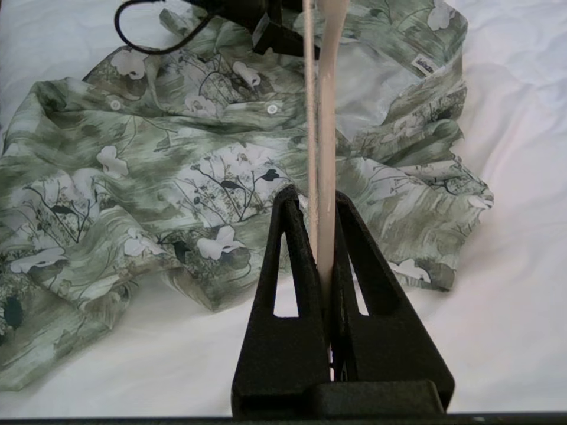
Has the point at column 158, row 77 got more than 300 millimetres of space between it and the camera? (Y/N) Y
Give me the depth of the point at column 482, row 20. Report lengths in mm. Tell me briefly. Depth: 487 millimetres.
Looking at this photo, what's the depth of the point at column 258, row 45, in mm? Answer in a sentence. I'd say 450 millimetres.
Which one's nearer, the point at column 14, row 94 or the point at column 14, row 132? Tell me briefly. Looks like the point at column 14, row 132.
Compared with the point at column 373, row 176, is the point at column 283, row 44 farther from the camera? (Y/N) Y
